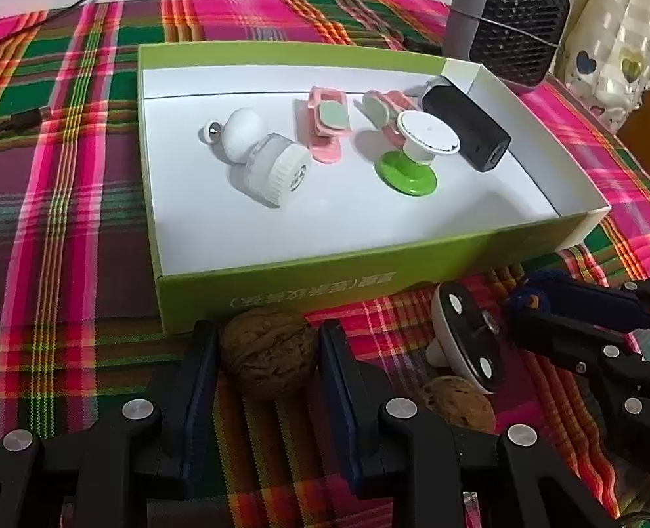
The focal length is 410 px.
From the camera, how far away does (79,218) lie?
0.14m

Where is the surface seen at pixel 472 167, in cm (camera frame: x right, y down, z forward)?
(9.2, -5.7, 23.2)

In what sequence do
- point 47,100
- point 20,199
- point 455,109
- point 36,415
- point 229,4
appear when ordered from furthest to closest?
point 229,4 > point 455,109 > point 47,100 > point 20,199 > point 36,415

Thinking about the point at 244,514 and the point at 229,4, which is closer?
the point at 244,514

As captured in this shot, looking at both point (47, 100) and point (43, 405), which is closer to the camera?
point (43, 405)

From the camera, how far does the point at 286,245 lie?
16.2 cm

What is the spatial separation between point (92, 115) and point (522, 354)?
242 millimetres

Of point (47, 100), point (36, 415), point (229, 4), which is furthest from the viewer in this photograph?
point (229, 4)

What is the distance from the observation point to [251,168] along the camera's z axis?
157 millimetres

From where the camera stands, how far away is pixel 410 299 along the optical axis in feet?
0.53

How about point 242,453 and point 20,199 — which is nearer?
point 242,453

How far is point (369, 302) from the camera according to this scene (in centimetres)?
15.5

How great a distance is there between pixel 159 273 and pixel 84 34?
26.2 cm

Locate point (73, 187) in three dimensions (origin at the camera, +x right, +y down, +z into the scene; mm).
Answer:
(-110, -33, 151)

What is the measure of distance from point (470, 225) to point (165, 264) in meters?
0.15

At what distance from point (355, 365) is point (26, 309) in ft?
0.38

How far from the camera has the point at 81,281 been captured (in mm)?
128

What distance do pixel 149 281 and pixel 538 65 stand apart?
0.36 meters

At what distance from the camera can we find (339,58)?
218 millimetres

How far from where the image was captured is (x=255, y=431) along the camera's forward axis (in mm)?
118

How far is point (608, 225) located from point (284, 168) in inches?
9.74

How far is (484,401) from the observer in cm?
11.4

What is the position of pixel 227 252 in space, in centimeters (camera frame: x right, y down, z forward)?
(-3.7, -0.4, 15.2)
